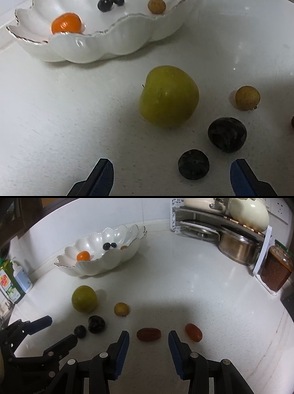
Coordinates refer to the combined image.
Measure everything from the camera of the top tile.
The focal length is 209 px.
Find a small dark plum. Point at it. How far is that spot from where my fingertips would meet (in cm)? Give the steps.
Where the fingertips would meet: at (171, 161), depth ≈ 13.1 cm
Small dark plum: at (193, 163), depth ≈ 13.8 cm
Forward = object depth - fingertip depth = 13.8 - 13.1 = 0.7 cm
Right of the fingertips ≈ 1.5 cm
Down from the fingertips ≈ 0.3 cm
Distance = √(forward² + right² + down²) = √(0.7² + 1.5² + 0.3²) = 1.7 cm
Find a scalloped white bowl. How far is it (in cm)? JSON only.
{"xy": [106, 44], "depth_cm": 17.9}
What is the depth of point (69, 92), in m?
0.20
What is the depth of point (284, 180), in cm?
13.6
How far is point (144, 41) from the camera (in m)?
0.20
